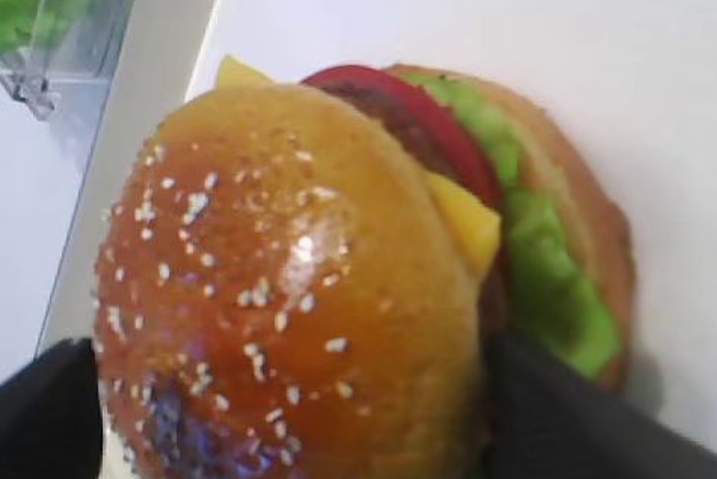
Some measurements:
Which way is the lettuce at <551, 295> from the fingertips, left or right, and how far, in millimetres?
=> Right: 48 mm
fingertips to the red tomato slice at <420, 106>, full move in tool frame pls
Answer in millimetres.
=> Right: 25 mm / up: 44 mm / forward: 34 mm
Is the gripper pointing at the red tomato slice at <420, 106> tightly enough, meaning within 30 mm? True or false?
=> False
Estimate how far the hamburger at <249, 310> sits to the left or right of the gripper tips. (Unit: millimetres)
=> Left: 5 mm
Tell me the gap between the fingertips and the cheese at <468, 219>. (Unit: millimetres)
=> About 43 mm
